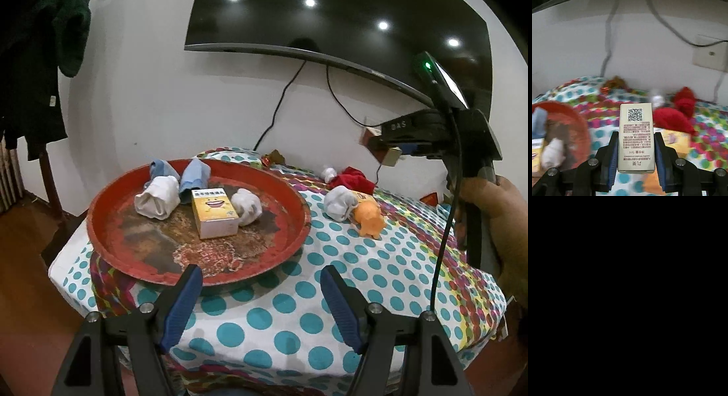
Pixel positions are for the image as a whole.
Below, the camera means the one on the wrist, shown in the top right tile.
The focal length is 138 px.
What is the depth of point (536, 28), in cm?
41.9
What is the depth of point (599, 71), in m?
0.466
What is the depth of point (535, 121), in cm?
27.4
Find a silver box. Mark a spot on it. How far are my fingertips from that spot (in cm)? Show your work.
Where the fingertips would meet: pixel (637, 139), depth ≈ 12.9 cm
Silver box: pixel (636, 139), depth ≈ 10.6 cm
Ahead = object depth - fingertip depth = 10.6 - 12.9 = -2.3 cm
Right of the fingertips ≈ -0.1 cm
Down from the fingertips ≈ -0.6 cm
Distance = sqrt(ahead^2 + right^2 + down^2) = sqrt((-2.3)^2 + (-0.1)^2 + (-0.6)^2) = 2.4 cm
